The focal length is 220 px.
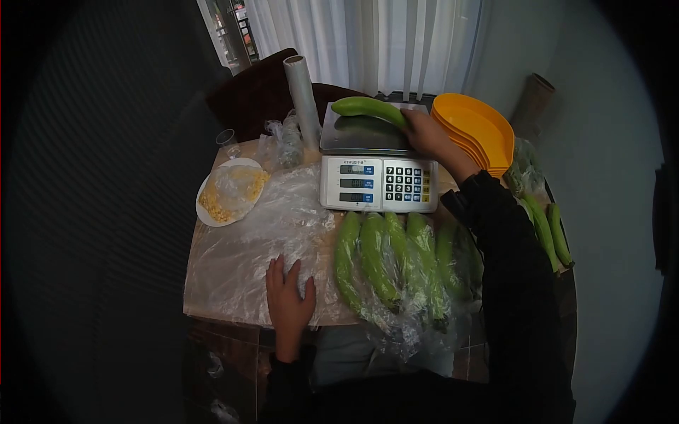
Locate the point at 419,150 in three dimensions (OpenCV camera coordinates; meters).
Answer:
(0.166, -0.142, 0.411)

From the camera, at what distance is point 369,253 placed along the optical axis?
1.445 ft

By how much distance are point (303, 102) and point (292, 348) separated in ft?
1.855

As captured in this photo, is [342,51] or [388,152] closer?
[388,152]

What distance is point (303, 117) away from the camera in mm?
528

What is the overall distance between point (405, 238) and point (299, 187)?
30.1cm

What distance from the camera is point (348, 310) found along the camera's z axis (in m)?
0.425

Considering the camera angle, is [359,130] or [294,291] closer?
[294,291]

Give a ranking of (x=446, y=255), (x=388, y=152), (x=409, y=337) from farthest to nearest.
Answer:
(x=388, y=152)
(x=446, y=255)
(x=409, y=337)

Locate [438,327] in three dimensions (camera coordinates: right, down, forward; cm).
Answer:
(20.2, 21.9, 36.7)

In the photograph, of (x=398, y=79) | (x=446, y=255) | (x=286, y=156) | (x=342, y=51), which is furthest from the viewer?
(x=398, y=79)

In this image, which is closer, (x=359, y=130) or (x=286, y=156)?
(x=359, y=130)

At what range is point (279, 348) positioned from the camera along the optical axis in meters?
0.370

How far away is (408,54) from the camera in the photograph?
1397 millimetres

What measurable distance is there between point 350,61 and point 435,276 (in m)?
1.872

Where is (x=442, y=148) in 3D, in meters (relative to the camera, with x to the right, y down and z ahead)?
(0.192, -0.132, 0.356)

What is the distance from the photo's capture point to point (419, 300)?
37.2cm

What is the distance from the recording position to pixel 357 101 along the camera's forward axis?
1.516ft

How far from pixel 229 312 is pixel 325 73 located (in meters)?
1.990

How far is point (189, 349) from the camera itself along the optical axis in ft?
3.292

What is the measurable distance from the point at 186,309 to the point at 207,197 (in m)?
0.320

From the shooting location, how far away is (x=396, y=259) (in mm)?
440

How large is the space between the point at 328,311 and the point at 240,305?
0.211 meters
